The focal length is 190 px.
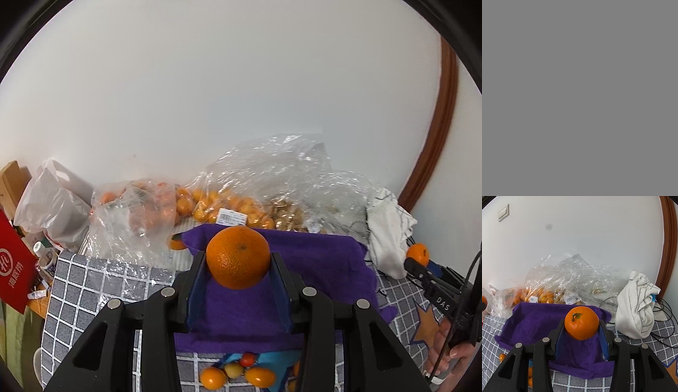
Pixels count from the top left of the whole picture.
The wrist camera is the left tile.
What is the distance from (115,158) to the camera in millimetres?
376

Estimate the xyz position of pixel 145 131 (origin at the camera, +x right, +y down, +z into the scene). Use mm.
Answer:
(-205, -173, 344)

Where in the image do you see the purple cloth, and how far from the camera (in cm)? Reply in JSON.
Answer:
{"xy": [325, 265], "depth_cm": 33.1}

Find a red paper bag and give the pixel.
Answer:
(14, 269)

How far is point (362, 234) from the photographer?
398mm

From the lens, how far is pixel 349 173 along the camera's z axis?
376mm

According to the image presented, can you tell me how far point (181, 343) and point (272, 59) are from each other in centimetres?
47.9

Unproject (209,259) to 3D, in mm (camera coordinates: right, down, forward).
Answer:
(-17, 30, 107)

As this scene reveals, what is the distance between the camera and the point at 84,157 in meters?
0.358

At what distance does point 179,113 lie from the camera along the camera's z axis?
0.330 meters

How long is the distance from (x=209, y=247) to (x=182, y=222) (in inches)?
11.31

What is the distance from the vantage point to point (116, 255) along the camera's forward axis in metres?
0.264

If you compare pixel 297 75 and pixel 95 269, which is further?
pixel 297 75

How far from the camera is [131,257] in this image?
274mm

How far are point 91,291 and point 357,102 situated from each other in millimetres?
668

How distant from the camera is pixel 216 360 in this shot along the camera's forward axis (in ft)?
0.631

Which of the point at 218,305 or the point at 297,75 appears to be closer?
the point at 218,305

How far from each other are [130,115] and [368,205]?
2.167 ft
